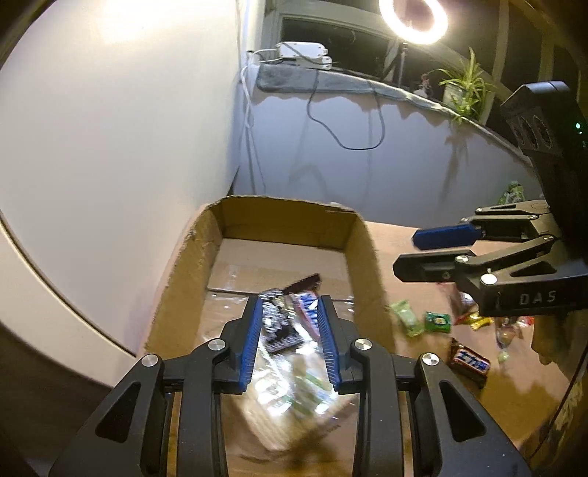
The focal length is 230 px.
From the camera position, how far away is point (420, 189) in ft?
2.35

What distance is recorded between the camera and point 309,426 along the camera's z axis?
0.11m

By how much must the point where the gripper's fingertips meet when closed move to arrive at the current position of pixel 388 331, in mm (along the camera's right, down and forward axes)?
(75, 31, 18)

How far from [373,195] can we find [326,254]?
1.887ft

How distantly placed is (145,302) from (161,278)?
42 mm

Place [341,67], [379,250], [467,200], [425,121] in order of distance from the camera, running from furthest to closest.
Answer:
[467,200]
[341,67]
[425,121]
[379,250]

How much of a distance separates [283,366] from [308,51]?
66.2cm

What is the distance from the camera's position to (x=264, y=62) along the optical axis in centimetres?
47.8

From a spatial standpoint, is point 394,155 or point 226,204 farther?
point 394,155

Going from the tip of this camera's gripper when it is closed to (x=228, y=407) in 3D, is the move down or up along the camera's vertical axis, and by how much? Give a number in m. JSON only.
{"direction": "down", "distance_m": 0.075}

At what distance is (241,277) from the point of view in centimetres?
23.3

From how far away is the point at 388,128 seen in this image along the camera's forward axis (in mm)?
571

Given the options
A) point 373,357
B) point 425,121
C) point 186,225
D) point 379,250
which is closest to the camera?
point 373,357

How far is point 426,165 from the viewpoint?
64.8 cm

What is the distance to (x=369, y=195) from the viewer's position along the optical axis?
2.473 ft

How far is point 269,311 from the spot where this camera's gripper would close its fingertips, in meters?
0.04

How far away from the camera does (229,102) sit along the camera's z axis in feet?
1.44

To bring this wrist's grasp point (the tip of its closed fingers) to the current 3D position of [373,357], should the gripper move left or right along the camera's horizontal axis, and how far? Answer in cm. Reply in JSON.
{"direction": "right", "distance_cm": 3.0}

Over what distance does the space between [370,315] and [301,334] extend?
0.07 meters

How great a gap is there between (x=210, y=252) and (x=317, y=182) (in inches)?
22.23

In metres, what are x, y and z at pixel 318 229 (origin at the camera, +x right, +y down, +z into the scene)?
(0.034, -0.017, 0.259)

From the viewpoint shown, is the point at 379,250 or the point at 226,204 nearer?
the point at 226,204

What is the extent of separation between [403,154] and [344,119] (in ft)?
0.76

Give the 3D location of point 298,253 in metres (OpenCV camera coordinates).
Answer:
(0.011, 0.011, 0.267)

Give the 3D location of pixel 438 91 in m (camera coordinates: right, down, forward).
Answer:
(0.596, -0.608, 0.596)

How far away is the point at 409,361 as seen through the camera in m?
0.07

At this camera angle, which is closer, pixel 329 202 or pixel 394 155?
pixel 394 155
